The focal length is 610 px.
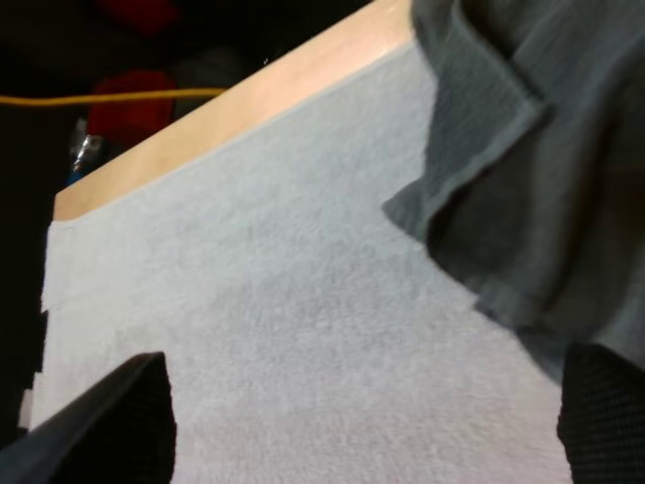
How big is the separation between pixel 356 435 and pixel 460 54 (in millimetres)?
233

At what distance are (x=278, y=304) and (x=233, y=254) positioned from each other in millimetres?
74

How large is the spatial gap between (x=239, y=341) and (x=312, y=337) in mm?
80

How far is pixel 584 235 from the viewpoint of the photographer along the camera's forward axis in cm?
26.6

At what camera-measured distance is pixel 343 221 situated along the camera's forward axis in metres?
0.432

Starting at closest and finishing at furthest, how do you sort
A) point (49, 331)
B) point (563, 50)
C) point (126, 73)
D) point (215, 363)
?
point (563, 50) < point (215, 363) < point (49, 331) < point (126, 73)

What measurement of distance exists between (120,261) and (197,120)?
0.166 meters

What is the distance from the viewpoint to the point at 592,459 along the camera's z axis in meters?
0.097

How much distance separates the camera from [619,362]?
0.093 metres

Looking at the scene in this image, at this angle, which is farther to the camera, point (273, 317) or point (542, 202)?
point (273, 317)

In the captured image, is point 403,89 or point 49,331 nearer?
point 403,89

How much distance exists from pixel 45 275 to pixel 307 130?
439 mm

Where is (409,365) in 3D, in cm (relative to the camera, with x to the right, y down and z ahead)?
(4.8, 6.9, 37.1)

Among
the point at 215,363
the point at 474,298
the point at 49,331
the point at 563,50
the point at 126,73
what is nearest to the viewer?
the point at 563,50

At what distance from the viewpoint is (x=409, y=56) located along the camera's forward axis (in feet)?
1.381

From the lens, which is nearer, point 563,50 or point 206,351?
point 563,50

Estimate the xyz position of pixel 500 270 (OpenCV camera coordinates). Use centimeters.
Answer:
(8.2, 0.9, 29.6)

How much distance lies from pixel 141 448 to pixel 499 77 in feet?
0.805

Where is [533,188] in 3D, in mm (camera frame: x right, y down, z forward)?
(90, -28, 274)

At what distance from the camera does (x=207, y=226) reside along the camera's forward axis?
54.1 cm

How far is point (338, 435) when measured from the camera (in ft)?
1.304

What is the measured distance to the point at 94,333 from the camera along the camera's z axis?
63.8 cm

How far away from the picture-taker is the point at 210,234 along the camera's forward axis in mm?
537
